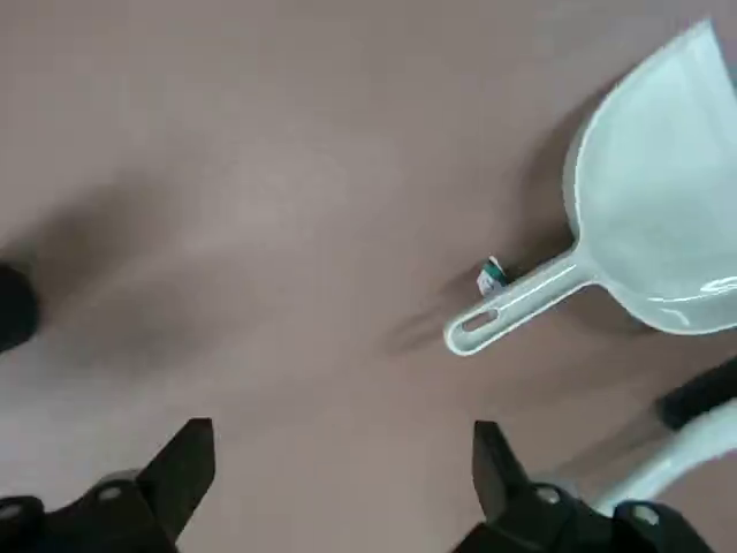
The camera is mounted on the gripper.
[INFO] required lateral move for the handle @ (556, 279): Right.
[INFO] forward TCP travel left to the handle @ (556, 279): 0.221 metres.
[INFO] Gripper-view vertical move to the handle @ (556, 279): Up.
